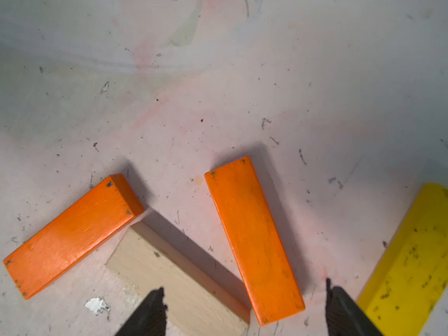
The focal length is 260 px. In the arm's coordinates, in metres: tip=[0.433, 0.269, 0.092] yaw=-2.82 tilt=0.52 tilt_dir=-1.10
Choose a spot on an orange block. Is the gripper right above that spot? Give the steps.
Orange block: at (234, 186)
Going straight down, the gripper lands at: (248, 247)
Error right in the image ≈ -0.009 m
Error up in the image ≈ 0.034 m
Image right, in the arm's axes = (cos(yaw), sin(yaw)) = (cos(-2.82), sin(-2.82)) = (-0.949, -0.316)
Image up, in the arm's axes = (-sin(yaw), cos(yaw)) = (0.316, -0.949)
Move = error right × image right + error up × image up = -0.009 × (-0.949, -0.316) + 0.034 × (0.316, -0.949) = (0.019, -0.029) m
Target = tip + move = (0.433, 0.269) + (0.019, -0.029) = (0.452, 0.240) m
Distance to move = √(0.019² + (-0.029)²) = 0.035 m
Lined up (within 0.02 m)? 0.035 ≥ 0.02, so no
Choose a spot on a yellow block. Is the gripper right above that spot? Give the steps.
Yellow block: at (426, 251)
Going straight down, the gripper lands at: (248, 247)
Error right in the image ≈ 0.099 m
Error up in the image ≈ 0.002 m
Image right, in the arm's axes = (cos(yaw), sin(yaw)) = (cos(-2.82), sin(-2.82)) = (-0.949, -0.316)
Image up, in the arm's axes = (-sin(yaw), cos(yaw)) = (0.316, -0.949)
Move = error right × image right + error up × image up = 0.099 × (-0.949, -0.316) + 0.002 × (0.316, -0.949) = (-0.093, -0.033) m
Target = tip + move = (0.433, 0.269) + (-0.093, -0.033) = (0.340, 0.236) m
Distance to move = √((-0.093)² + (-0.033)²) = 0.099 m
Lined up (within 0.02 m)? 0.099 ≥ 0.02, so no
